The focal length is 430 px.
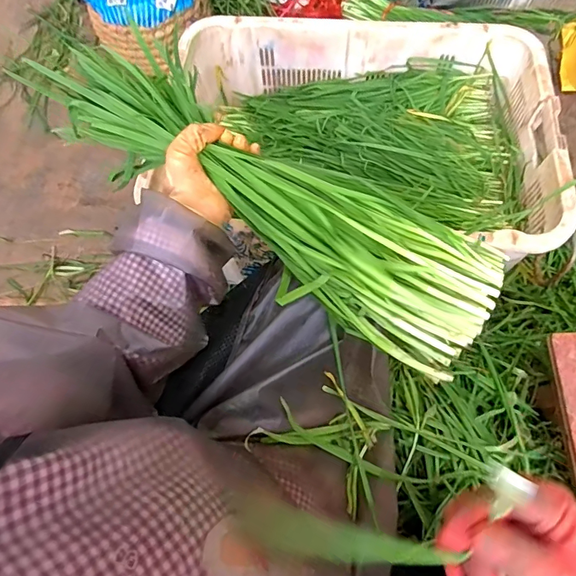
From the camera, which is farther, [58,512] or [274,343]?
[274,343]

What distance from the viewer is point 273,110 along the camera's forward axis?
87.4 cm

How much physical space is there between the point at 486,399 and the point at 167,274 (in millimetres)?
483

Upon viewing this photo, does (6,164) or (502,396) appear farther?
(6,164)

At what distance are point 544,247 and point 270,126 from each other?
1.816ft

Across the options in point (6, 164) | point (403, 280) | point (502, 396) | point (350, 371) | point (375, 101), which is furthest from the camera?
point (6, 164)

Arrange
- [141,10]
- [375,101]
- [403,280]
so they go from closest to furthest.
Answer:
[403,280]
[375,101]
[141,10]

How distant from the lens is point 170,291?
1.340 ft

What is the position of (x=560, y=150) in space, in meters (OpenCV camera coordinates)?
(0.429, -0.216, 0.654)

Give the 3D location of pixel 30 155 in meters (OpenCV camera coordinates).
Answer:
(-0.663, -0.344, 1.112)

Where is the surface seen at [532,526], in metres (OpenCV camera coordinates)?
(0.152, 0.148, 0.271)

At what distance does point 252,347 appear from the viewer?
445mm

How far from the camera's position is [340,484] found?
18.81 inches

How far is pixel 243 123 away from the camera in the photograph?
87.8cm

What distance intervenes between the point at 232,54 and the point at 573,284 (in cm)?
86.7

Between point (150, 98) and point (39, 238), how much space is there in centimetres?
78.7

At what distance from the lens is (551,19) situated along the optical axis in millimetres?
1219

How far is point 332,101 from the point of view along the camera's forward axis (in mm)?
869

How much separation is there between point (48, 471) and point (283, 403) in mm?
271

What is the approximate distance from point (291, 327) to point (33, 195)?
970mm

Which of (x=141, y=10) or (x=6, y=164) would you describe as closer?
(x=141, y=10)

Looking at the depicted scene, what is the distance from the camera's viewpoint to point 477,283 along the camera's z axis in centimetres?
38.7

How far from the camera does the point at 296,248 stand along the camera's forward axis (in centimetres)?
40.2
